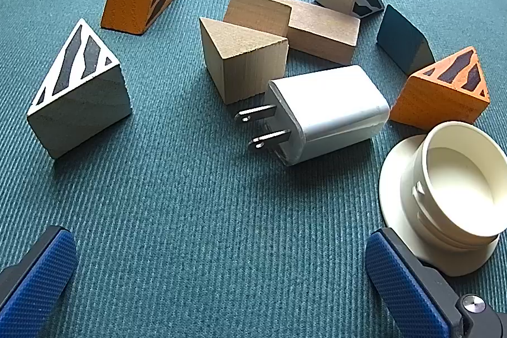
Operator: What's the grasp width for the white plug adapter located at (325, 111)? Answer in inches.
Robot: 1.2 in
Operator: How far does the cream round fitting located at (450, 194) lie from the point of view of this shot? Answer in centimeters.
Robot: 11.2 cm
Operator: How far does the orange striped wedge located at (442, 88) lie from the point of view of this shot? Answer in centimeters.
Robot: 12.0 cm
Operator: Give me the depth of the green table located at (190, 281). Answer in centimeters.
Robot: 10.4 cm
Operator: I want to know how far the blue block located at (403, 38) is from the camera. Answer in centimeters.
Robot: 15.6 cm
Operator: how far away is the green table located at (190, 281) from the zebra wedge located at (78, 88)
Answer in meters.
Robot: 0.078 m
